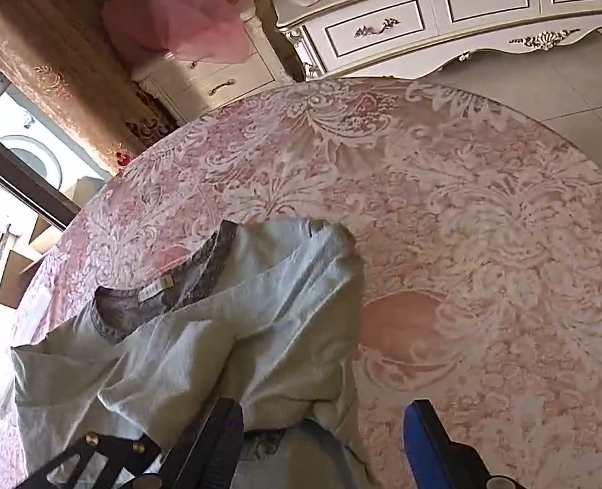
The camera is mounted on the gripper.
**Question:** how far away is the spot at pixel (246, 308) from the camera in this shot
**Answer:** 0.278 m

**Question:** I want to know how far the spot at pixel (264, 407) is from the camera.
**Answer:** 0.204 m

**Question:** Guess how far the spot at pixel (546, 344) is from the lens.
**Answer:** 0.196 m

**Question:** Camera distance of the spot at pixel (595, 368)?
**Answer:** 0.175 m

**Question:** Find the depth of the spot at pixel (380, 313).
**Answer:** 0.250 m

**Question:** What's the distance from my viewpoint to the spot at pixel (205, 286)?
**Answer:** 0.308 m

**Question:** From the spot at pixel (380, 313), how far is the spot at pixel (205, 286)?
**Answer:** 0.139 m

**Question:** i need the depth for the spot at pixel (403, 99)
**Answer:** 0.354 m

